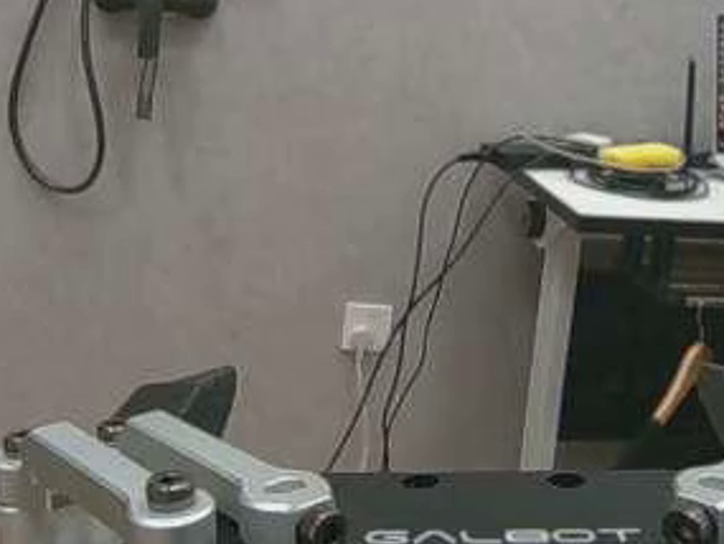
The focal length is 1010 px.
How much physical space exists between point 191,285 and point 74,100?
37.1 centimetres

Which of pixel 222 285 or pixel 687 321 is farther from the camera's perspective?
pixel 222 285

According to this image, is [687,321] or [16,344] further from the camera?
[16,344]

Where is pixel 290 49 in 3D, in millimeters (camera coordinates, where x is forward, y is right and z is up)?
(1663, -118, 374)

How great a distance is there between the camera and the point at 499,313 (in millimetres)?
1836

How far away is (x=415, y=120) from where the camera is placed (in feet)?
5.660

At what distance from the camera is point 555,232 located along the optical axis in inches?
60.40

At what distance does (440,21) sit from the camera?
5.505 feet

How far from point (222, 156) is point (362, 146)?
0.238 m

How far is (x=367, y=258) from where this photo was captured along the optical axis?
5.869ft

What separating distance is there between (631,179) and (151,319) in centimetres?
85.6

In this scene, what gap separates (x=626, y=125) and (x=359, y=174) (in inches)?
19.33

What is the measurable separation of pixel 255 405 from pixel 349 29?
0.689 meters

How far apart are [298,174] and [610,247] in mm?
543

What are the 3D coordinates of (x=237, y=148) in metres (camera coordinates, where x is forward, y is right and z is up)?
(1.704, -0.209, 0.211)

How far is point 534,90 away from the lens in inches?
68.24

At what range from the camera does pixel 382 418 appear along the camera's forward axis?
1.877 meters

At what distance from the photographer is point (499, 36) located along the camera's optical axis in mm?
1698

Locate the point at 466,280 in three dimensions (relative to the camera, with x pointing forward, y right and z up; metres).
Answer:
(1.812, 0.189, -0.014)

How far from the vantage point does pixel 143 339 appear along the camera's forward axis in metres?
1.785
